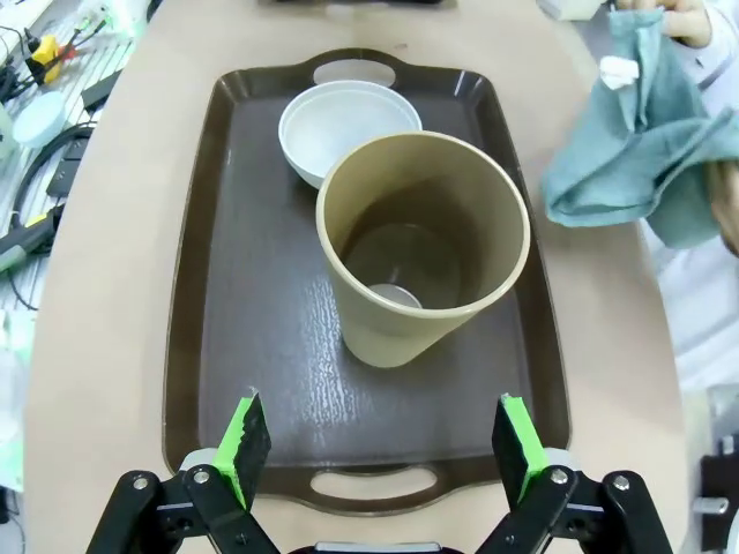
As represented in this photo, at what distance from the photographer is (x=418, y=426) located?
0.946 ft

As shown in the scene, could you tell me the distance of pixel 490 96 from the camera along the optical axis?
0.38m

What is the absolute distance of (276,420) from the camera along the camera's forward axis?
0.28 m

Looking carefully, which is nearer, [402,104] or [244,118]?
[402,104]

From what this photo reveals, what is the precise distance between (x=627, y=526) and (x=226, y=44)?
56.0 cm

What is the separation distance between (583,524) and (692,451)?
1693 millimetres

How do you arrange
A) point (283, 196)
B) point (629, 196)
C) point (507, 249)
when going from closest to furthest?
point (507, 249) → point (629, 196) → point (283, 196)

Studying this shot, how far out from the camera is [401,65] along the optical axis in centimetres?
39.6

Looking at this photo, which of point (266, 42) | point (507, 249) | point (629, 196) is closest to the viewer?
point (507, 249)

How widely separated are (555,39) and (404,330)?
54.3cm

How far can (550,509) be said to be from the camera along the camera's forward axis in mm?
79

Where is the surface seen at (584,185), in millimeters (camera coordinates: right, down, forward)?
(154, -75, 275)

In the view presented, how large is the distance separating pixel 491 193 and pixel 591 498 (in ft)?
0.47

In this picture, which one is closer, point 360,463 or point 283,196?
point 360,463

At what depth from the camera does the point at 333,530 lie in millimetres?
258

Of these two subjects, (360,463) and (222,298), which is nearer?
(360,463)

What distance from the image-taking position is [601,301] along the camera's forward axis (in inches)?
13.22

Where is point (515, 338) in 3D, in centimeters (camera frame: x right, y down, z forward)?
(11.1, 4.1, 31.8)

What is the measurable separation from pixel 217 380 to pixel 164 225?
15.0 centimetres

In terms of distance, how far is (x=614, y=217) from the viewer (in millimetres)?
275

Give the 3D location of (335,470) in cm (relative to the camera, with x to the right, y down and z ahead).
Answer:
(-2.8, 12.8, 27.3)

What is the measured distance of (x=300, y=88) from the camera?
0.40 m

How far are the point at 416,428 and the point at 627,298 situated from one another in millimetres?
228
